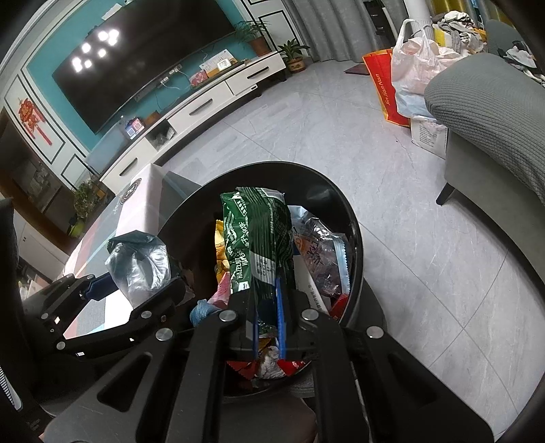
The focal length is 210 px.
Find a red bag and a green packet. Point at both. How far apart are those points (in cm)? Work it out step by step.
Red bag: at (379, 60), depth ~ 57.1 cm
Green packet: at (256, 214), depth ~ 12.6 cm
Difference in the image plane ~ 78.3 cm
Depth difference = 57.1 - 12.6 = 44.5 cm
Straight-line distance = sqrt(difference in the image plane**2 + depth difference**2) = sqrt(78.3**2 + 44.5**2) = 90.1 cm
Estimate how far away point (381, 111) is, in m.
0.877
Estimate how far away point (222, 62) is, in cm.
153.6
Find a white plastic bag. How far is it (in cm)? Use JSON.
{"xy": [407, 68], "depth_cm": 41.8}
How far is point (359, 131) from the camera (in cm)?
86.1
